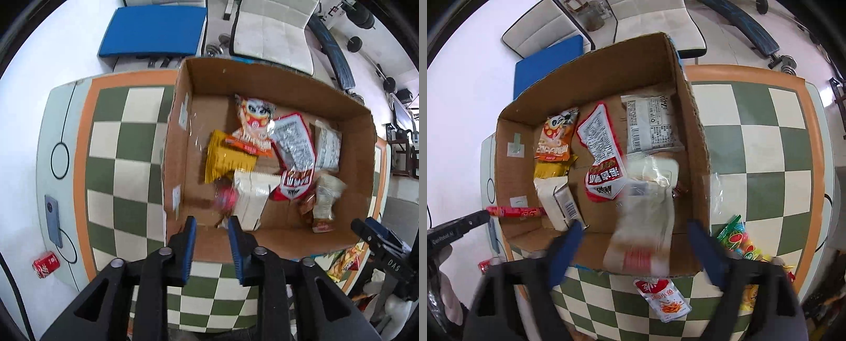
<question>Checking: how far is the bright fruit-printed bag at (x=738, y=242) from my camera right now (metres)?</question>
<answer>~0.179 metres.</answer>
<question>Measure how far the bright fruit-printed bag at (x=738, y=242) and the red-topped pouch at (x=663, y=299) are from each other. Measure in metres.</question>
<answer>~0.168 metres.</answer>
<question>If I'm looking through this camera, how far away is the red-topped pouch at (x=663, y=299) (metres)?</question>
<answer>~0.228 metres.</answer>
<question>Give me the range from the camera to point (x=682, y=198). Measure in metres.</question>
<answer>~0.216 metres.</answer>
